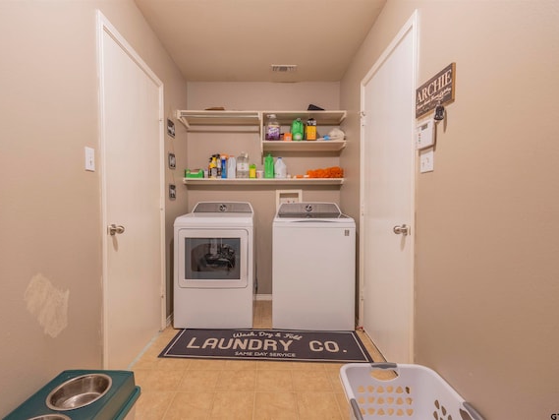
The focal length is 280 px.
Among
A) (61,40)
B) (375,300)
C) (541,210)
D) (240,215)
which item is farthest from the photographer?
(240,215)

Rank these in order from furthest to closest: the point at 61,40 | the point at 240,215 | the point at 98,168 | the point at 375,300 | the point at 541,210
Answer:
the point at 240,215 → the point at 375,300 → the point at 98,168 → the point at 61,40 → the point at 541,210

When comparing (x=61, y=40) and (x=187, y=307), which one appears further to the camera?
(x=187, y=307)

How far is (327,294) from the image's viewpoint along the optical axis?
2.36 m

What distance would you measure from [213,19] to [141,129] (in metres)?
0.96

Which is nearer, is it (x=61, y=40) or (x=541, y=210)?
(x=541, y=210)

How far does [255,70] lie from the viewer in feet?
9.22

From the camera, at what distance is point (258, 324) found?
2.51 meters

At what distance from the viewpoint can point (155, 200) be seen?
2.23m

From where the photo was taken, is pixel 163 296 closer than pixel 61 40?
No

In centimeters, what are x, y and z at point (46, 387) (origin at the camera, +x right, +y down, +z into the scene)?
(-90, 68, 104)

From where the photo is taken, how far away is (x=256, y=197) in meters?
3.09

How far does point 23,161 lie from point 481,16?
5.71ft

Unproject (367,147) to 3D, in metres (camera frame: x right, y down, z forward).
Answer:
(0.71, -0.51, 2.28)

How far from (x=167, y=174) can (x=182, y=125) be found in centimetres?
72

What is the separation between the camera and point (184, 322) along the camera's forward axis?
237 centimetres

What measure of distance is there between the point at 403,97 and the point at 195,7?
151cm

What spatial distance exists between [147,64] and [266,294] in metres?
2.50

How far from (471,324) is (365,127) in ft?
5.42

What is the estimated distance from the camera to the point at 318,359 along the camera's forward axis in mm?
1953

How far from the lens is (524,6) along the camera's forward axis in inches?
34.0

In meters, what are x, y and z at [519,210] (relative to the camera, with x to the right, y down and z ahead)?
(0.74, 0.00, 0.88)

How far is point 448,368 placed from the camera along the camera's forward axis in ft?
4.06
